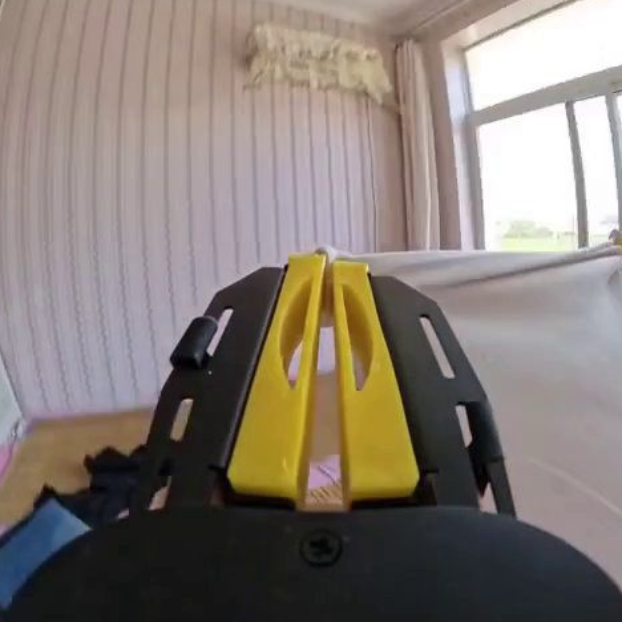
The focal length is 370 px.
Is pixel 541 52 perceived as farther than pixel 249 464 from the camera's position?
Yes

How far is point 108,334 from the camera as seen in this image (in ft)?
6.83

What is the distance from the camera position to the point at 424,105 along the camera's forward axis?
2603 millimetres

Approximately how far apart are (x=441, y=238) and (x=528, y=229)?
715 mm

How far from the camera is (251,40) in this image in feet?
6.82

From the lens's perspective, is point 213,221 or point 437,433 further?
point 213,221

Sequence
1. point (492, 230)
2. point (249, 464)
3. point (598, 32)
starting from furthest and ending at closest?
1. point (492, 230)
2. point (598, 32)
3. point (249, 464)

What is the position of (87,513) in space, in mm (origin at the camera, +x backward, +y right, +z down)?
(-1178, -834, 777)

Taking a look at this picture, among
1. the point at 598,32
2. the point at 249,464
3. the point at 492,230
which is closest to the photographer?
the point at 249,464

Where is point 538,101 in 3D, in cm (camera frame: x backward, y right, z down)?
(-201.3, 157.0, -140.0)

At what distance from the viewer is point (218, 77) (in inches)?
81.85

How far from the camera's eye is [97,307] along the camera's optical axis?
2032 millimetres

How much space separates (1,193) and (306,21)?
2.36m

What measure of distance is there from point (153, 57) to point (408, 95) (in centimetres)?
194.6

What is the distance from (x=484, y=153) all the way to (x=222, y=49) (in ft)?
6.99

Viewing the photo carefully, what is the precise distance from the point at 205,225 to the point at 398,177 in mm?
1576

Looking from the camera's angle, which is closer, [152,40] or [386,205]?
[152,40]

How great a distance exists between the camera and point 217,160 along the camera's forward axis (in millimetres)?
2178

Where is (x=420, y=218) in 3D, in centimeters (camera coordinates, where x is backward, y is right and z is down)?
(-281.9, 86.6, -71.7)

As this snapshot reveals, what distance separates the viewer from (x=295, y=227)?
248.0 centimetres

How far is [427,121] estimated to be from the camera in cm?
264.6

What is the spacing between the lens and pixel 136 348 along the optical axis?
7.117ft

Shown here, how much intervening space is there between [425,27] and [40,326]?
346.0 cm
